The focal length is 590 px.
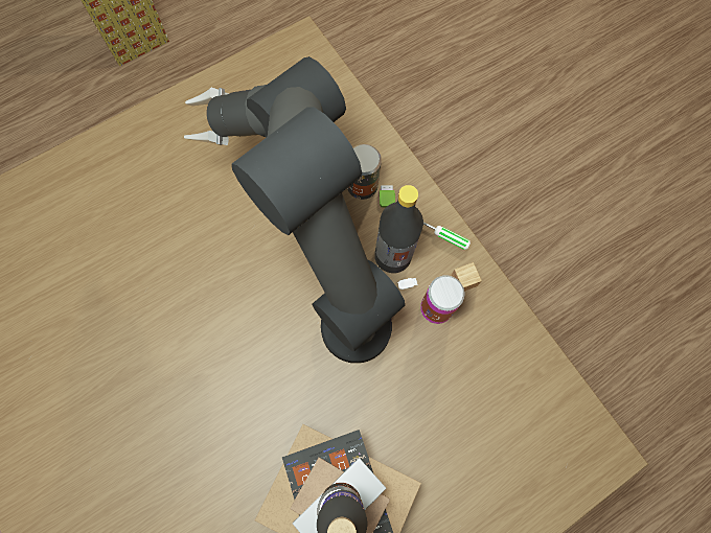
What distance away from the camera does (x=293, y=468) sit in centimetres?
100.3

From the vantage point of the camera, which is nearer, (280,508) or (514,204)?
(280,508)

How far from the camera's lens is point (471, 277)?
1.157m

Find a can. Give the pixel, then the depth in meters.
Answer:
(442,299), 1.059 meters

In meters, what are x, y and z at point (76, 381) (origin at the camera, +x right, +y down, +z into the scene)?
(-0.519, 0.216, 1.124)

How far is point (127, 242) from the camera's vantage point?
47.55 inches

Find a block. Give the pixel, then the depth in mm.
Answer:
(467,276), 1157 mm

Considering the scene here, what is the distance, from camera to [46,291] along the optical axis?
46.26 inches

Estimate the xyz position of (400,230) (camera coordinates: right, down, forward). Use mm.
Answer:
(77, -61, 1000)

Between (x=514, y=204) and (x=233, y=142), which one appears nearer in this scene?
(x=233, y=142)

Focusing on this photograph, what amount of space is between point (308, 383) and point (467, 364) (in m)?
0.309

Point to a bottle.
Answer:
(398, 232)

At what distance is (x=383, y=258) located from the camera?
1.139 m

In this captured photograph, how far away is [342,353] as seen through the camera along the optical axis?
1.114m

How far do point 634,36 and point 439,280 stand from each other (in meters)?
1.887

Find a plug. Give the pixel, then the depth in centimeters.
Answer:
(387, 195), 123.7 centimeters

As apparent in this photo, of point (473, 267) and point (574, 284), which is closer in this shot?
point (473, 267)

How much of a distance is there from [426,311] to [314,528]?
431mm

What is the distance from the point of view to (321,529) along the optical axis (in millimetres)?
677

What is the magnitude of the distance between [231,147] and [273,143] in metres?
0.639

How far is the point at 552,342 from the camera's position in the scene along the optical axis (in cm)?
116.3
